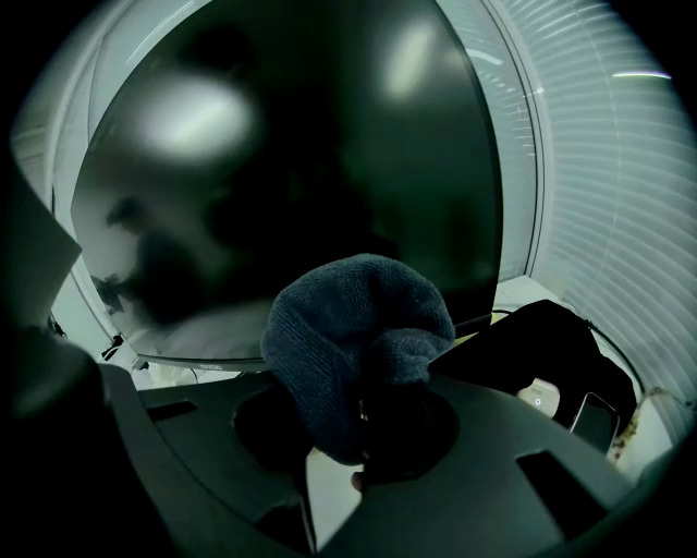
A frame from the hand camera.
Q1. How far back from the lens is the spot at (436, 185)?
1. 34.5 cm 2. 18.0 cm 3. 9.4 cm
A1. 3

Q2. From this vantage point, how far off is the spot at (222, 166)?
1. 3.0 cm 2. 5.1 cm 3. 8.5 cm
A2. 3

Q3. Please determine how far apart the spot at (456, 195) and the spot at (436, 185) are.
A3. 1.8 cm

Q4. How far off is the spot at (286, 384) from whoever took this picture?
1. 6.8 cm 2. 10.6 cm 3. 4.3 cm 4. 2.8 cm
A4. 1

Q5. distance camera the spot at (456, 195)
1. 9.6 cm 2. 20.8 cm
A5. 1

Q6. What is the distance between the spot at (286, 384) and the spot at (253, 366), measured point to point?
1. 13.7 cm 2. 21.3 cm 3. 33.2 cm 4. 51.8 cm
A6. 1

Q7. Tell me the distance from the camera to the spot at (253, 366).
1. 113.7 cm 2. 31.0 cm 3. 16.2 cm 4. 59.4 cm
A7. 3

